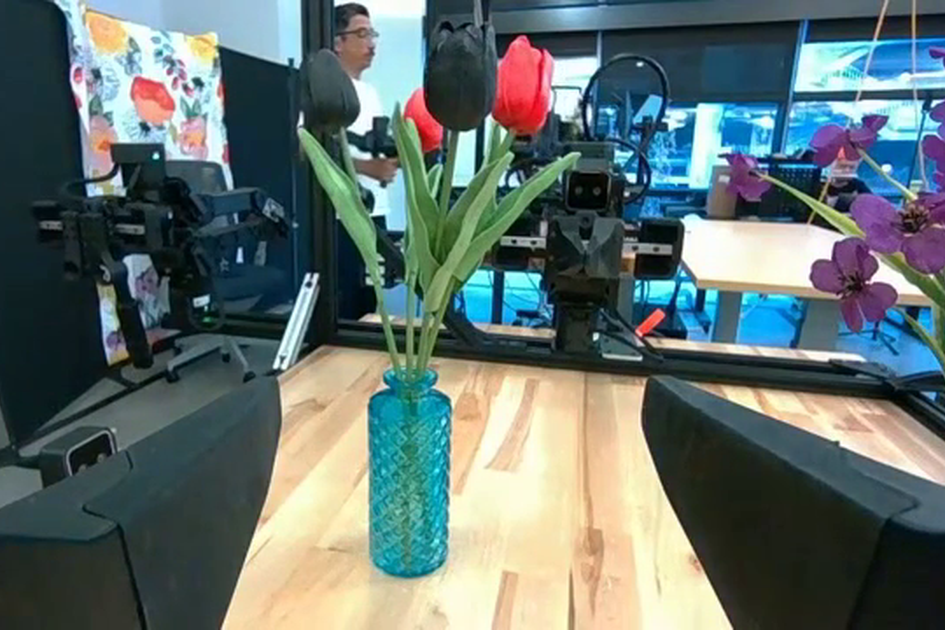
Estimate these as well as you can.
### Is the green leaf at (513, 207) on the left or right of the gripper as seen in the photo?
Right.

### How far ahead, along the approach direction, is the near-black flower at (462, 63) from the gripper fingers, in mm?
Approximately 180 millimetres.

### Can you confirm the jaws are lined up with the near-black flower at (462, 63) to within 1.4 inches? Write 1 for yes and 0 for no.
0

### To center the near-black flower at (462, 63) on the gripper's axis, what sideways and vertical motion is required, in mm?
Right by 7 millimetres / up by 70 millimetres.

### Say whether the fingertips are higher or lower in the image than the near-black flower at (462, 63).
Lower.

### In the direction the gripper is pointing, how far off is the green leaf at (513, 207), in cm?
Approximately 22.0 centimetres.

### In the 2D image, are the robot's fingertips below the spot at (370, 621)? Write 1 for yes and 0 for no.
0.

